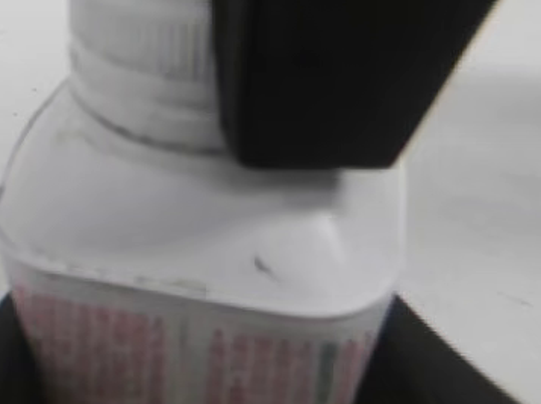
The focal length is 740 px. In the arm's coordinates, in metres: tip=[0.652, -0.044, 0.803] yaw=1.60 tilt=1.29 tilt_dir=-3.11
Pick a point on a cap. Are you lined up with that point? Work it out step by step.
Cap: at (138, 9)
Going straight down, the gripper lands at: (199, 340)
Offset right in the image ≈ -0.007 m
Offset up in the image ≈ 0.001 m
Image right, in the arm's axes = (cos(yaw), sin(yaw)) = (cos(1.60), sin(1.60)) = (-0.029, 1.000)
Image up, in the arm's axes = (-sin(yaw), cos(yaw)) = (-1.000, -0.029)
Move = offset right × image right + offset up × image up = -0.007 × (-0.029, 1.000) + 0.001 × (-1.000, -0.029) = (-0.001, -0.007) m
New position = tip + move = (0.652, -0.044) + (-0.001, -0.007) = (0.651, -0.051) m
Length of the move = √((-0.001)² + (-0.007)²) = 0.007 m
Lined up (within 0.02 m)? 0.007 < 0.02, so yes
